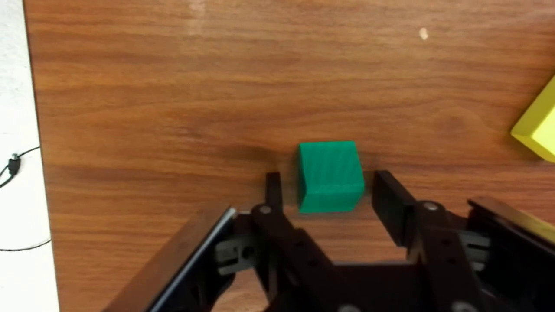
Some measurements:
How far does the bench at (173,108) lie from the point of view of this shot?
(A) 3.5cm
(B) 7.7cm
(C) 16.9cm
C

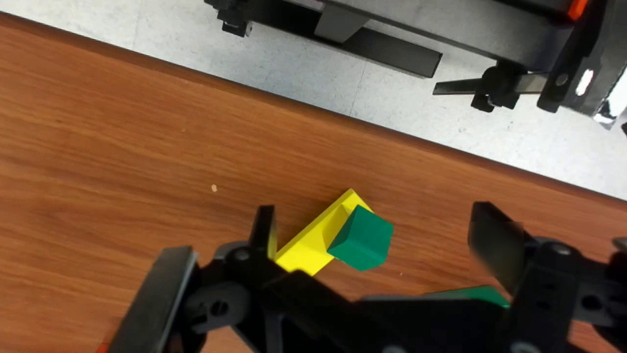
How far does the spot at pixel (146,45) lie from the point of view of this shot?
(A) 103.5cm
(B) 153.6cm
A

